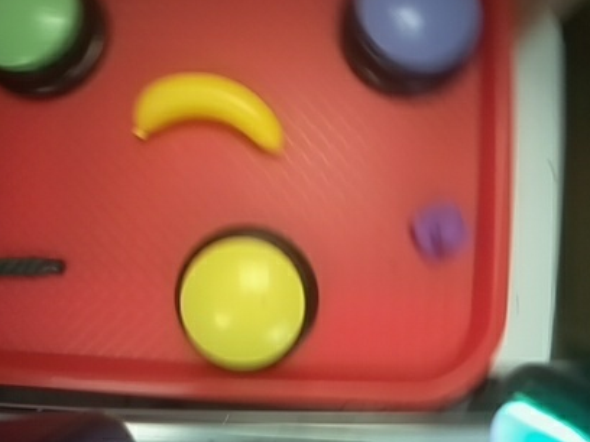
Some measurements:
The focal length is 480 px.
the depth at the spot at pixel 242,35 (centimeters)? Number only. 29.9
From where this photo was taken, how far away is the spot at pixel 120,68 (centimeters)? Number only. 29.8
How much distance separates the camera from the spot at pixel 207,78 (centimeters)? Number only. 27.5
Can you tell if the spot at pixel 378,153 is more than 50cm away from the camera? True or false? false
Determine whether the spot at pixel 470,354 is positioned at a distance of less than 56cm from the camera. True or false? true
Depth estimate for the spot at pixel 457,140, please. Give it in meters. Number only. 0.293
